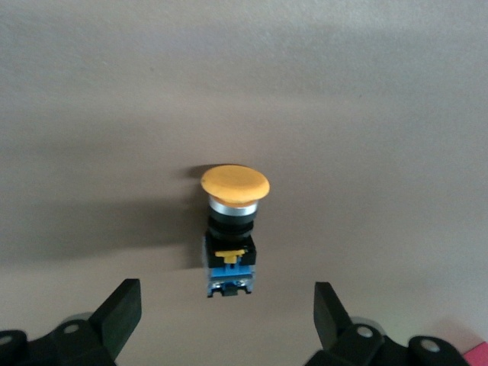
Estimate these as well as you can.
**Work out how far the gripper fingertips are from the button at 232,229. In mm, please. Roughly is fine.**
about 38 millimetres

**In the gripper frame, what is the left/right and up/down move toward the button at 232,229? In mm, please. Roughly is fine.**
2 millimetres to the right, 37 millimetres up

